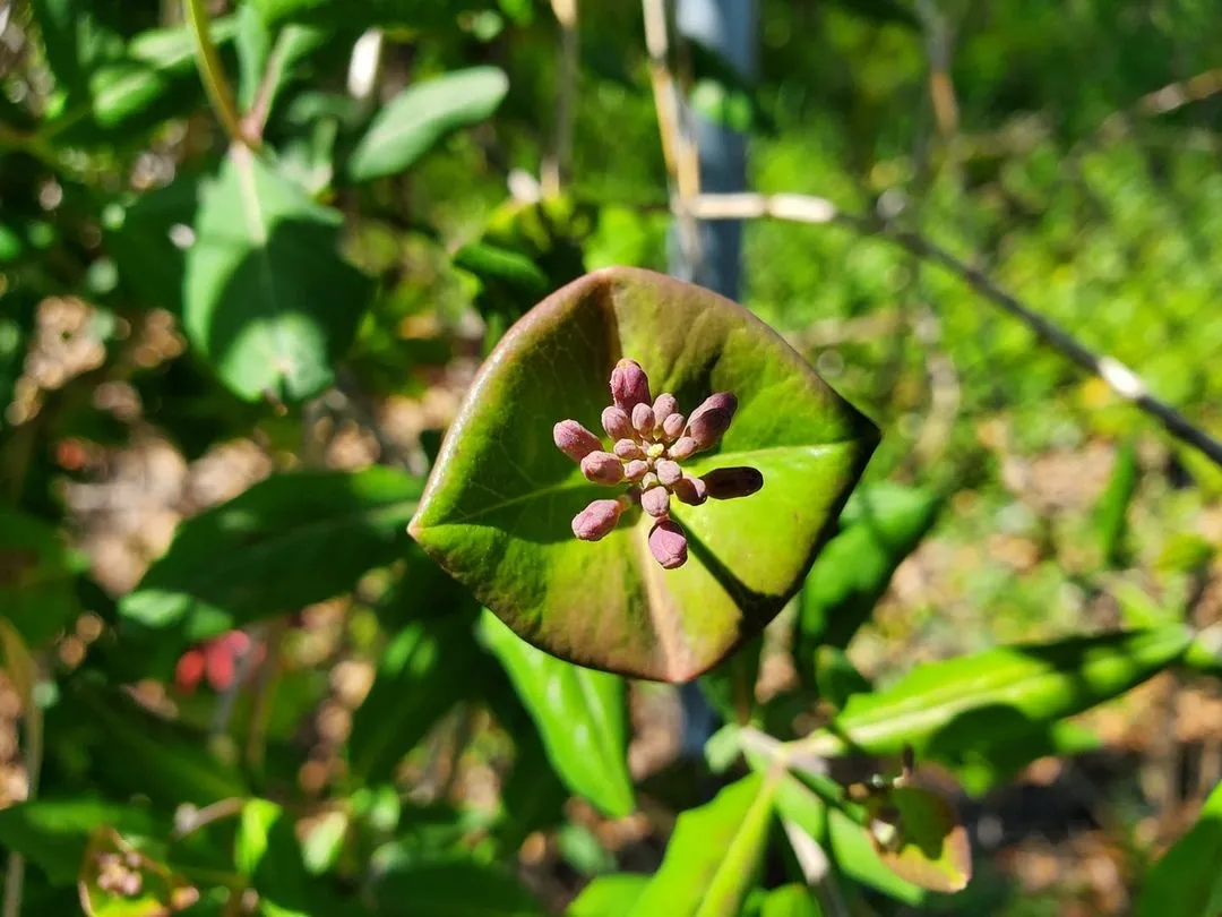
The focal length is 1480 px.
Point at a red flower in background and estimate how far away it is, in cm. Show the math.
Position in the image: (216, 661)
Endpoints: (173, 680), (261, 643)
Span in the image = sqrt((261 - 173)^2 + (680 - 643)^2) = 95 px
Actual span: about 3.0 cm
Distance = focal length * actual span / span in the image = 1480 * 3.0 / 95 = 46.7 cm
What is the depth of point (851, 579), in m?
0.233
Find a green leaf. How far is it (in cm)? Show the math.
Position in the image: (620, 568)
Endpoints: (426, 550), (851, 408)
Span in the image = sqrt((851 - 426)^2 + (550 - 408)^2) = 448 px
Actual span: about 5.0 cm
Distance = focal length * actual span / span in the image = 1480 * 5.0 / 448 = 16.5 cm
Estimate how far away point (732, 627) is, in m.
0.168
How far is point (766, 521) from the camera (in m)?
0.168
